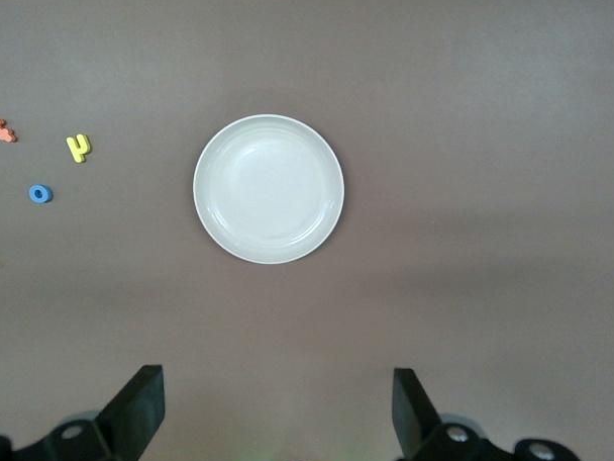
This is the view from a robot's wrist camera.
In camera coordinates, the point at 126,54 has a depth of fifty centimetres.
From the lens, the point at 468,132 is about fifty-two centimetres away.
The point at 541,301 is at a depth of fifty-eight centimetres.
